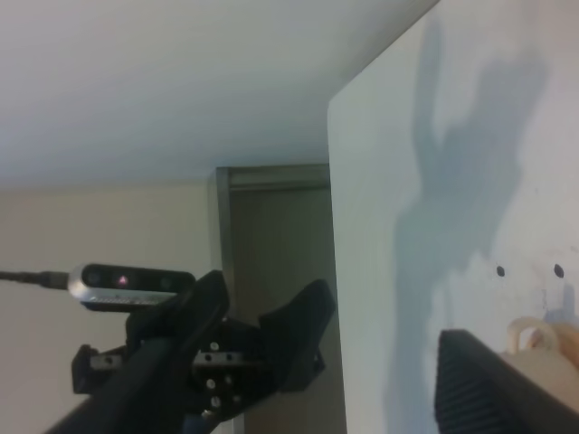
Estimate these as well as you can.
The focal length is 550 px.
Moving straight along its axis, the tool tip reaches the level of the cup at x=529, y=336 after 147 millimetres.
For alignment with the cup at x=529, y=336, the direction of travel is right.
